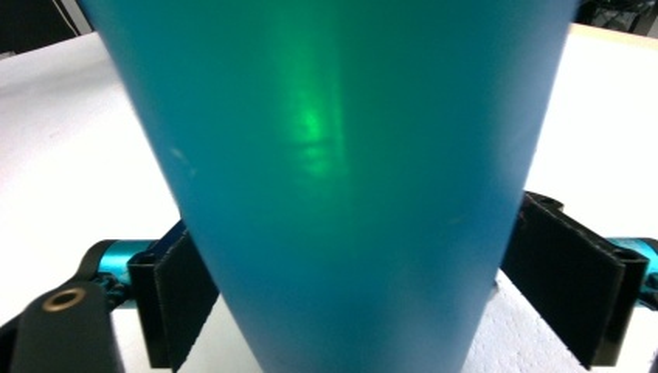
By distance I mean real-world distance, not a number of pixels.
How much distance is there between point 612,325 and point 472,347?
0.253 feet

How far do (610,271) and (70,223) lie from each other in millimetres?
267

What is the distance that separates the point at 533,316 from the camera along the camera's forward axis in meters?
0.139

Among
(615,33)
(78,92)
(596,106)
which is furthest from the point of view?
(78,92)

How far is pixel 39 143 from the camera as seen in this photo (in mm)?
289

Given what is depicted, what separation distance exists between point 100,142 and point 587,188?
0.347 m

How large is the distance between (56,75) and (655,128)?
0.567 meters

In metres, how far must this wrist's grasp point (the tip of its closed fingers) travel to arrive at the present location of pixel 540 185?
0.133

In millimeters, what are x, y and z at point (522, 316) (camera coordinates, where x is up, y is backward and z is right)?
(-54, -139, 81)

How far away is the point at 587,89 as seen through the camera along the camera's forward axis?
24.6 centimetres

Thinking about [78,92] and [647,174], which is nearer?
[647,174]

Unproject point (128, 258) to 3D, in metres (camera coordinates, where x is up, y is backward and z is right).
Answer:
(-0.015, -0.071, -0.042)

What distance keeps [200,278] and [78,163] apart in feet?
0.804

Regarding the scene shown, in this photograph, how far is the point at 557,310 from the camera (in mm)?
78

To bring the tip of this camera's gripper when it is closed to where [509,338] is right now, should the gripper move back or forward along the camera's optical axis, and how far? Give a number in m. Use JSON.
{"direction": "forward", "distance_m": 0.022}

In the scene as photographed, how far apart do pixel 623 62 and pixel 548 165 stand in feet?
0.489

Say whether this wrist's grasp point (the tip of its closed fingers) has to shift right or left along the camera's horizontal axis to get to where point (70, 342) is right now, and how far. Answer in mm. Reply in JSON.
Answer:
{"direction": "left", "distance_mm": 46}

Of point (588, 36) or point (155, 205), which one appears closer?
point (155, 205)

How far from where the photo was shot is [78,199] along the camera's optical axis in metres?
0.230

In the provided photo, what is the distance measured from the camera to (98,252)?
7.3 cm

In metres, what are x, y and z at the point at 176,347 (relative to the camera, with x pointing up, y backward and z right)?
(-0.034, -0.070, -0.032)

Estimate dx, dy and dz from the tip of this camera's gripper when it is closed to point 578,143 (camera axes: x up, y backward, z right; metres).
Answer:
(0.033, -0.094, 0.145)

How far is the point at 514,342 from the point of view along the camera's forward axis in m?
0.133

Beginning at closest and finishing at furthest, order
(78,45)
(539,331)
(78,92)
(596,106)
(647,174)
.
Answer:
(539,331), (647,174), (596,106), (78,92), (78,45)

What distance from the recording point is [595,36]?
30.3 cm

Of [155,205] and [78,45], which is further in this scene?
[78,45]

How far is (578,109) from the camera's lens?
0.757ft
